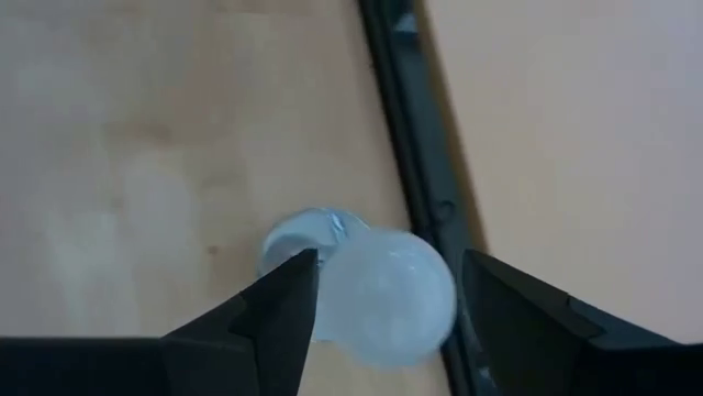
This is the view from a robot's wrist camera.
- Give the 3D distance separating the spot at (493, 113) and the bulb at pixel (386, 296).
Options: 72.9 cm | 44.7 cm | 27.4 cm | 118.7 cm
- 27.4 cm
- how far is it the spot at (544, 24) to the spot at (95, 168)
Options: 85.7 cm | 167.8 cm | 328.4 cm | 43.8 cm
- 43.8 cm
- Compare the depth of the bulb at pixel (386, 296) and the spot at (95, 168); which is closer to the camera?
Options: the bulb at pixel (386, 296) | the spot at (95, 168)
- the bulb at pixel (386, 296)
